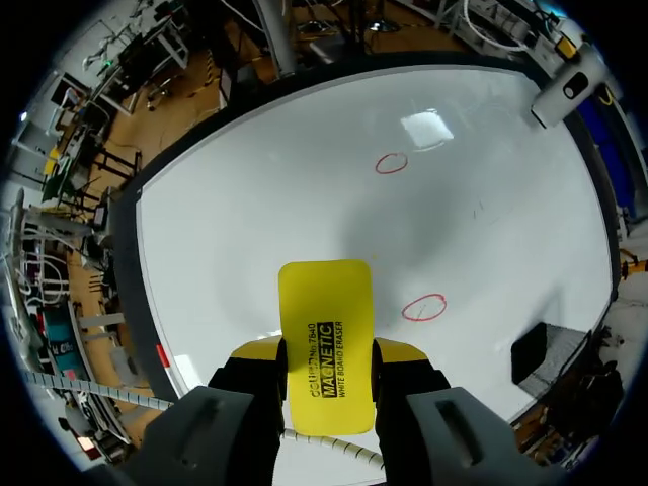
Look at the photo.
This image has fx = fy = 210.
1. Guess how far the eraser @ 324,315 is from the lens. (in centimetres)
9.8
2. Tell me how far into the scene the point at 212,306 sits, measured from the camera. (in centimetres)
21.9
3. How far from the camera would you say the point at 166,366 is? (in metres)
0.216
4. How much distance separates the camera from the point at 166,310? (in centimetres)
22.7
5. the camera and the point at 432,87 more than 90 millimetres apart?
Yes
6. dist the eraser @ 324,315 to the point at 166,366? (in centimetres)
30.9
